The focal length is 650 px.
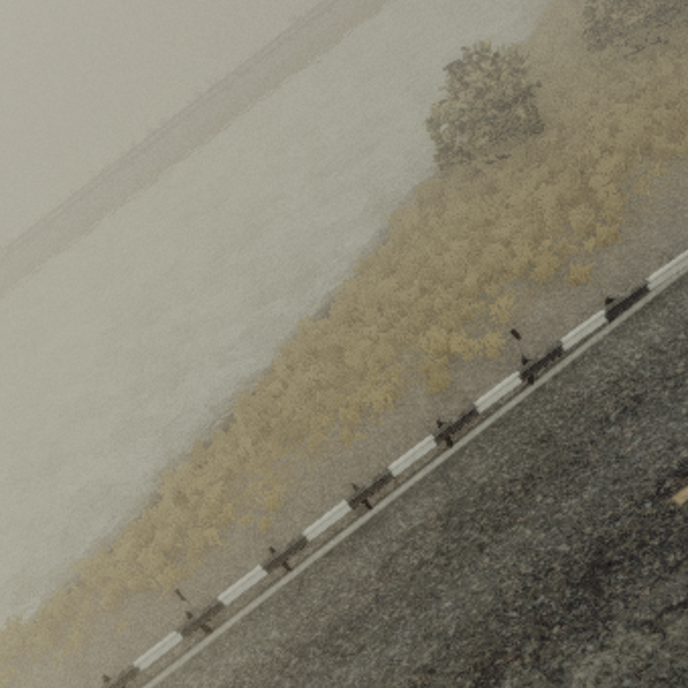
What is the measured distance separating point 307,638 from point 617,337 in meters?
8.13

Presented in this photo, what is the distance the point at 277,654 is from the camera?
10867mm

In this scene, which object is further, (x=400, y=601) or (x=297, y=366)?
(x=297, y=366)

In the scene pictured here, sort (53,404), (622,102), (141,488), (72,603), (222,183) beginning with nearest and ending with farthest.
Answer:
(72,603) → (141,488) → (622,102) → (53,404) → (222,183)

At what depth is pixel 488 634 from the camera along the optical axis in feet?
31.6

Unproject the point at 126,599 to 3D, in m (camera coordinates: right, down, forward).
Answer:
(-4.97, 5.84, 13.73)

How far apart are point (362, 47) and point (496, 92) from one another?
1792cm

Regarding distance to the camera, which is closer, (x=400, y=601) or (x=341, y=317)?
(x=400, y=601)

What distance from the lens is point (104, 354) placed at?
24.5 m

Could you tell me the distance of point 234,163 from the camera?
32.6 m

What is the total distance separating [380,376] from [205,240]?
14.7m

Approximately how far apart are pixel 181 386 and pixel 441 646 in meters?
12.8

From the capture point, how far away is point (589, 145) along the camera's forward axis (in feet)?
58.6

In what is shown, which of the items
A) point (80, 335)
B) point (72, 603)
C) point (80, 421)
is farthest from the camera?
point (80, 335)

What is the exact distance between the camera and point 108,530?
16.3 m

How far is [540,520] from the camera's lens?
35.3ft

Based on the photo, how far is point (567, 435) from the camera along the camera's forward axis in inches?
467

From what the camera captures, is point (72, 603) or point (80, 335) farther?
point (80, 335)

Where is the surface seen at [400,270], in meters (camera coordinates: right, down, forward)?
(1.44, -1.84, 18.30)
